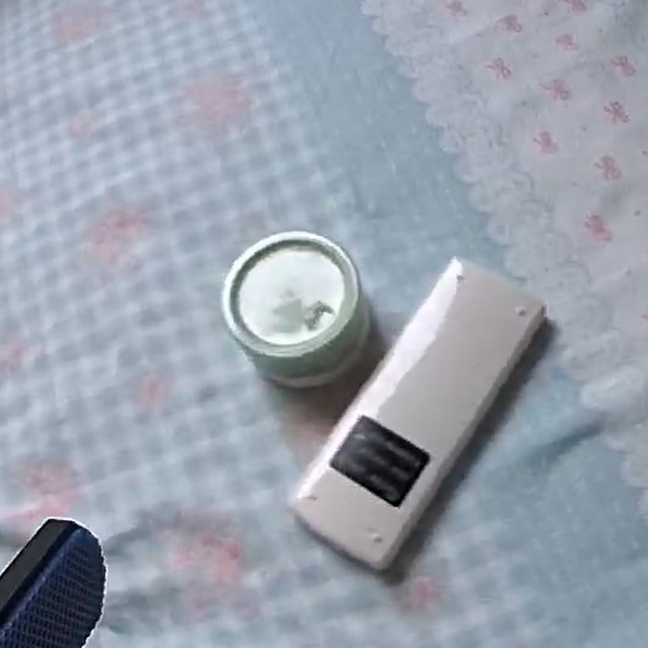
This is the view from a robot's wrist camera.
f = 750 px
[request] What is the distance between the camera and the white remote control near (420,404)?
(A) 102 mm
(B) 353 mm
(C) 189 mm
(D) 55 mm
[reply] (B) 353 mm
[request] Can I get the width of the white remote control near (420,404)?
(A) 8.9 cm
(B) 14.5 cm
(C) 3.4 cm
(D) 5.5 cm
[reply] (D) 5.5 cm
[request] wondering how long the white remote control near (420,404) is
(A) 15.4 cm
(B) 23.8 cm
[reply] (A) 15.4 cm
